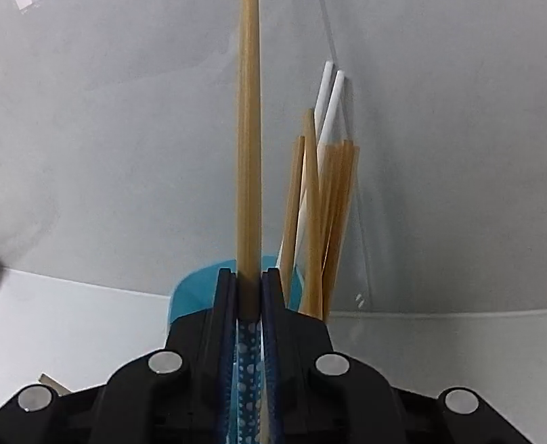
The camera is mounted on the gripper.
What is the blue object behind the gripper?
It is a blue cup-like container.
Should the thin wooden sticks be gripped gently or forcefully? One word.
Gently
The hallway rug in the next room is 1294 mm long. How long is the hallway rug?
1294 mm
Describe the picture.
A black gripper holds a wooden stick upright in front of a blue container with more wooden and white sticks, against a grey wall.
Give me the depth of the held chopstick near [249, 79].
About 4.8 inches from the camera.
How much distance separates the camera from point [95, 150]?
Its depth is about 11.5 inches.
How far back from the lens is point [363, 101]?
8.4 inches.
